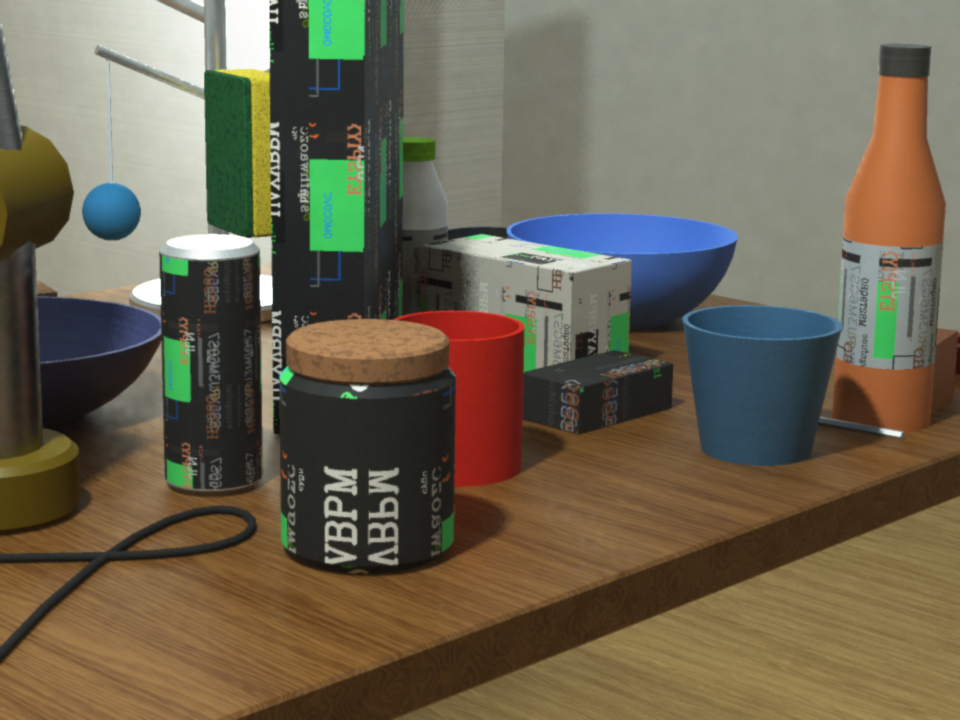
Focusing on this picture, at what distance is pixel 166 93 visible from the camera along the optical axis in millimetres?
2493

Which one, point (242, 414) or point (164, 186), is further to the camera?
point (164, 186)

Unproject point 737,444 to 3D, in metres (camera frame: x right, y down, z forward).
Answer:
(0.147, 0.048, 1.116)

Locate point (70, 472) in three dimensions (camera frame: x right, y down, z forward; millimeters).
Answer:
(-210, 58, 1002)

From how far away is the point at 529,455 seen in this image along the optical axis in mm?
1131

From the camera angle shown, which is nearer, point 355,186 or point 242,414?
point 242,414

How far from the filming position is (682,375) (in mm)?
1321

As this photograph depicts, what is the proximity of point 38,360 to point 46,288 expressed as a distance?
0.330m

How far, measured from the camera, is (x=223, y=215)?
54.48 inches

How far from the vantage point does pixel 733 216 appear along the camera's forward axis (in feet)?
13.245

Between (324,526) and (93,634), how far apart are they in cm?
12.6

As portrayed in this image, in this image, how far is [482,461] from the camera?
42.14 inches

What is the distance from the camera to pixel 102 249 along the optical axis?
2.648 meters

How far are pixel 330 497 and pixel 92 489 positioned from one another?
193mm

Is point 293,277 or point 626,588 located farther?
point 293,277

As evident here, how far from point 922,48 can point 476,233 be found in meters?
0.586

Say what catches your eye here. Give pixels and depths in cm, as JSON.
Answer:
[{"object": "ball", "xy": [111, 211], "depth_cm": 142.5}]

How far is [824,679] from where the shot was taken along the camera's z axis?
9.295ft
